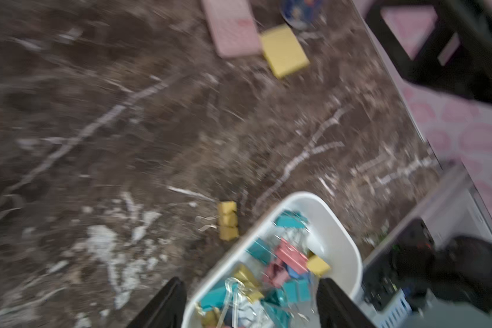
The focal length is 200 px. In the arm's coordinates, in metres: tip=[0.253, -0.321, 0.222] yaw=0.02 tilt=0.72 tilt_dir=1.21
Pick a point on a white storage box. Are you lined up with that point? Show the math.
White storage box: pixel (343, 236)
Going straight down, the gripper lands at: (206, 240)
Error right in the image ≈ 0.193 m
Error up in the image ≈ 0.004 m
Image right, in the arm's axes = (cos(yaw), sin(yaw)) = (cos(0.02), sin(0.02)) = (1.000, 0.020)
Image up, in the arm's axes = (-sin(yaw), cos(yaw)) = (-0.020, 1.000)
Move = error right * image right + error up * image up = 0.193 * (1.000, 0.020) + 0.004 * (-0.020, 1.000) = (0.193, 0.008) m
Goal = tip + move = (0.253, -0.321) + (0.193, 0.008) = (0.446, -0.313) m
Distance to move = sqrt(0.193^2 + 0.008^2) = 0.193 m
Lined up (within 0.02 m)? 0.193 >= 0.02, so no
